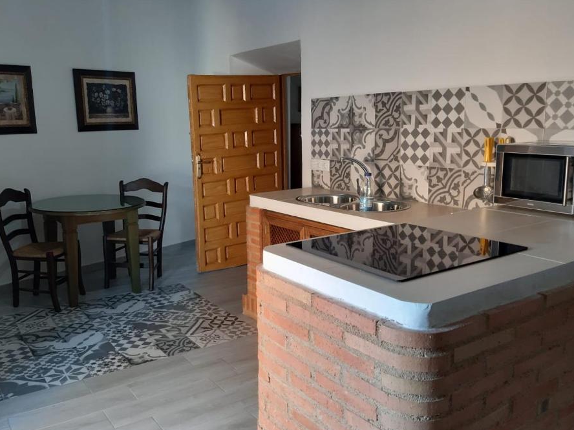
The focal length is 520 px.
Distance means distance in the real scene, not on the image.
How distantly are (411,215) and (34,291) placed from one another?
302cm

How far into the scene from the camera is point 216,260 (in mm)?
4948

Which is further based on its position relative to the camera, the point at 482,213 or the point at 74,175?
the point at 74,175

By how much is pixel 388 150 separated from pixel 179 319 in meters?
1.89

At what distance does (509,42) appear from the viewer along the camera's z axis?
2.61 m

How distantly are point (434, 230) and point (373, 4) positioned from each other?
189cm

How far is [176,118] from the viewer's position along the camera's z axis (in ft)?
18.2

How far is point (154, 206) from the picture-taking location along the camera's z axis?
16.0 ft

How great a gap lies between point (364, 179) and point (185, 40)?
2997 mm

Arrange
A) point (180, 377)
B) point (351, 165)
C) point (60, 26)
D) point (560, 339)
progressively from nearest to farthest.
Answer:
1. point (560, 339)
2. point (180, 377)
3. point (351, 165)
4. point (60, 26)

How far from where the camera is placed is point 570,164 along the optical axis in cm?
212

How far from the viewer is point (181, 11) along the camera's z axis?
5.43 m

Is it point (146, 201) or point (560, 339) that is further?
point (146, 201)

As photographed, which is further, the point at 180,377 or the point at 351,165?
the point at 351,165

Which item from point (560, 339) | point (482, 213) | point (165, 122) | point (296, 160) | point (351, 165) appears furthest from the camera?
point (296, 160)

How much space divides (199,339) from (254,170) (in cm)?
209

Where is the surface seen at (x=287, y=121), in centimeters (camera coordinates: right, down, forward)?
(1, -98, 544)

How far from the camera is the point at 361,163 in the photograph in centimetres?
314

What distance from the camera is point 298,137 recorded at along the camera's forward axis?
6.54m

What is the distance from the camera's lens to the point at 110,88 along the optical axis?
16.4 feet

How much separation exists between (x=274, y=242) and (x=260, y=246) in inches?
3.9

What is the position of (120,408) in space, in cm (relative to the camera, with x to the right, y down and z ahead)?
(-84, 97, 261)

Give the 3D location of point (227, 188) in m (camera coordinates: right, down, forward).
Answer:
(-0.56, -0.25, 4.91)
